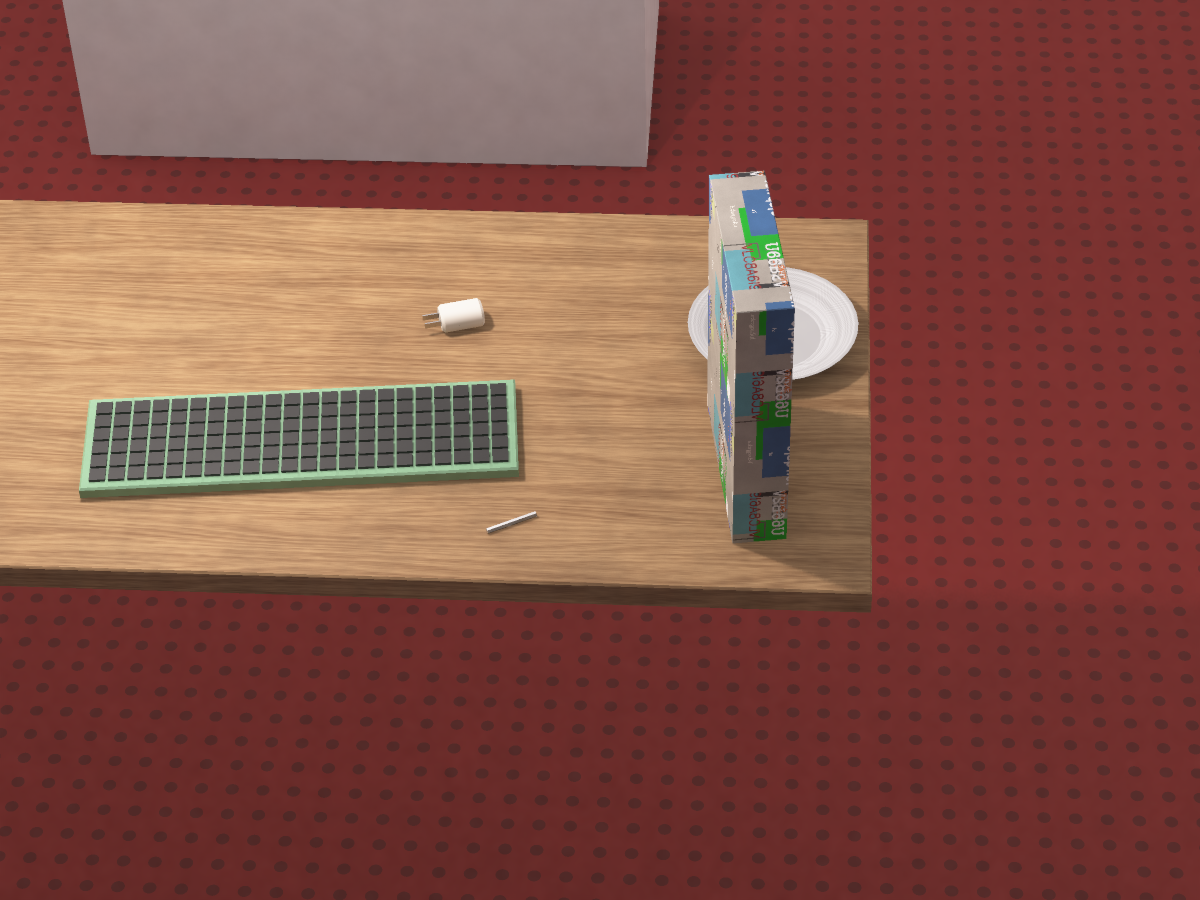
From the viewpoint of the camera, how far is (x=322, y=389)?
291.6cm

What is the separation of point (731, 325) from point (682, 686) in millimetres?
1130

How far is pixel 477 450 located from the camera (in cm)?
284.5

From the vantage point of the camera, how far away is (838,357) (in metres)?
2.923

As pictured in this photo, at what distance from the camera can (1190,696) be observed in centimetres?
363.0

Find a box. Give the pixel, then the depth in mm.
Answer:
(749, 355), 2596 mm

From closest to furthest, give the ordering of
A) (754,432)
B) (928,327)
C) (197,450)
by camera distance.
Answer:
(754,432) → (197,450) → (928,327)

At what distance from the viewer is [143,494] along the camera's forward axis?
9.287ft

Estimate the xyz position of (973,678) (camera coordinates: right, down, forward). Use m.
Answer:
(0.477, 0.292, 3.659)

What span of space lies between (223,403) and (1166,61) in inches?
85.77

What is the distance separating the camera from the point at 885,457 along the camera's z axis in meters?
3.945

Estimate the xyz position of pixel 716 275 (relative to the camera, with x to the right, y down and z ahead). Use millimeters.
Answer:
(110, -165, 2707)

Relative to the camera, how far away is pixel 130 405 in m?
2.901

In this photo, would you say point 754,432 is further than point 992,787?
No

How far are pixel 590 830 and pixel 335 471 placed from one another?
83.9cm

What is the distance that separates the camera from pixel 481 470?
9.287 ft

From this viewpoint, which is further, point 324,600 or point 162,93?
point 162,93

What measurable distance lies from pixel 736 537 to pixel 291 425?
46.8cm

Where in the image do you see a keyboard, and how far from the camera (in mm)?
(300, 438), 2866 mm
